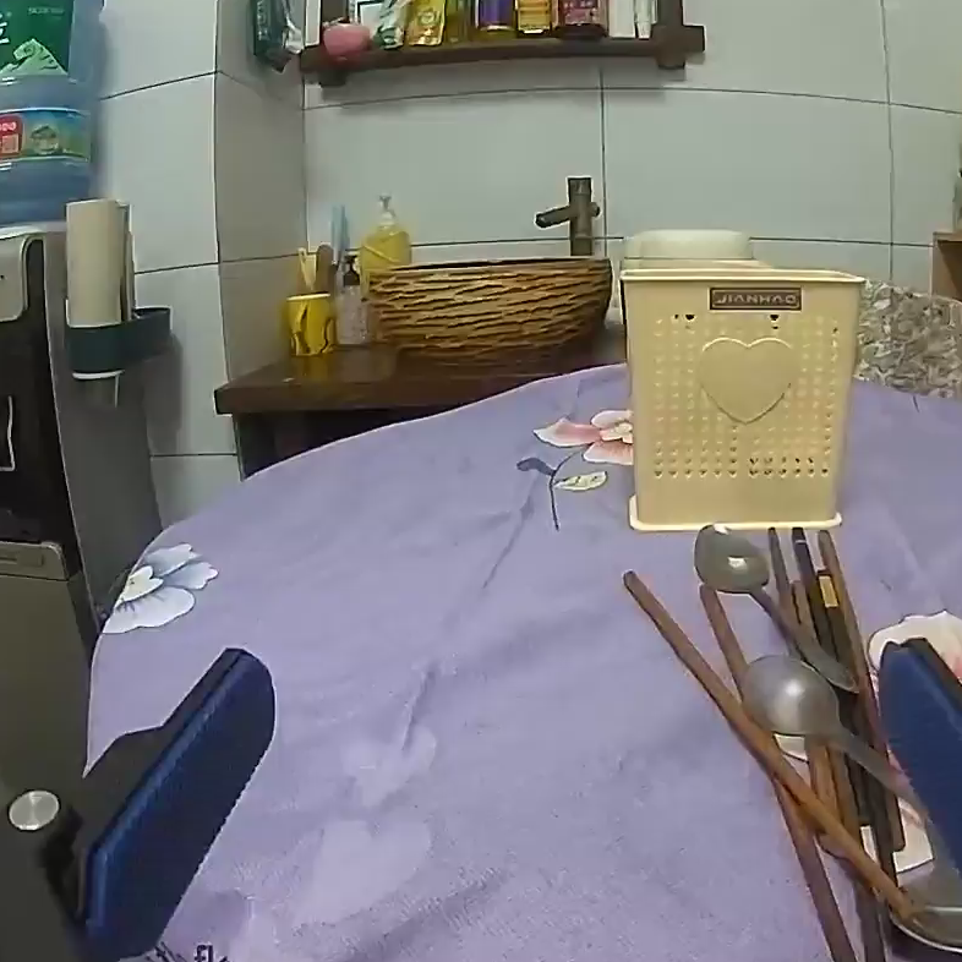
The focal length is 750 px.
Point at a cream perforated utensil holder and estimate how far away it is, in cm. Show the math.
Position in the image: (742, 362)
Edge pixels: (631, 398), (848, 395)
Size in pixels = sqrt((848 - 631)^2 + (398 - 395)^2) = 217 px
Actual size ≈ 13.0 cm
Depth = focal length * actual size / size in pixels = 750 * 13.0 / 217 = 44.9 cm
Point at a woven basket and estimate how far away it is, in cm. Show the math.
Position in the image: (476, 307)
Edge pixels: (489, 263), (494, 352)
Size in pixels = sqrt((494 - 489)^2 + (352 - 263)^2) = 89 px
Actual size ≈ 12.6 cm
Depth = focal length * actual size / size in pixels = 750 * 12.6 / 89 = 106.2 cm
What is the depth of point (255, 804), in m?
0.217
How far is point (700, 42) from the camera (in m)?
1.289
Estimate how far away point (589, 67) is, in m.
1.334
